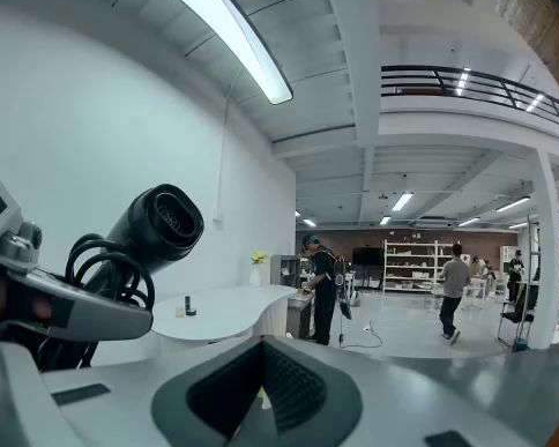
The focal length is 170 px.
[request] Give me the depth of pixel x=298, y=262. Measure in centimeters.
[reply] 277.4 cm
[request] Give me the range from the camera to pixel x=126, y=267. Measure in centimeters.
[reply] 10.8 cm
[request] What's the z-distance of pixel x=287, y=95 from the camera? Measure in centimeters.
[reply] 124.3 cm
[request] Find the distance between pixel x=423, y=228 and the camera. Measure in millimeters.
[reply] 4382 mm
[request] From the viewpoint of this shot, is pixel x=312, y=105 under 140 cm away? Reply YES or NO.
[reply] NO
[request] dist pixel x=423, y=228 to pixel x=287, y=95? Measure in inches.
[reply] 206.5 in
